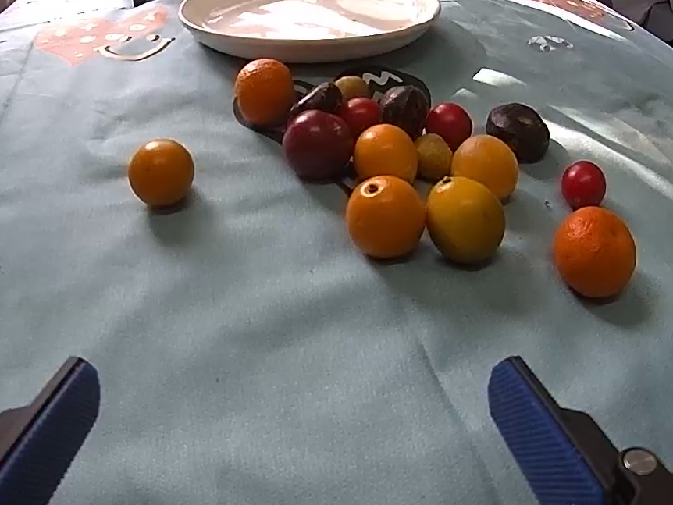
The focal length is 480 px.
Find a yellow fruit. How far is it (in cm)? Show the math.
Position in the image: (463, 211)
Opposite edges: (466, 178), (466, 264)
Apparent span = 264 − 178 = 86 px
Actual span ≈ 4.0 cm
Distance from the camera = focal length × actual span ÷ apparent span = 480 × 4.0 ÷ 86 = 22.3 cm
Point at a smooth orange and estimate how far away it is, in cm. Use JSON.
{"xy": [593, 247], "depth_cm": 18.7}
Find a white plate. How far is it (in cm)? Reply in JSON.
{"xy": [307, 14], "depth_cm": 47.4}
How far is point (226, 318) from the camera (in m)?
0.206
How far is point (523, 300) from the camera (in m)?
0.202
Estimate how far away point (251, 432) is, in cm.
16.3
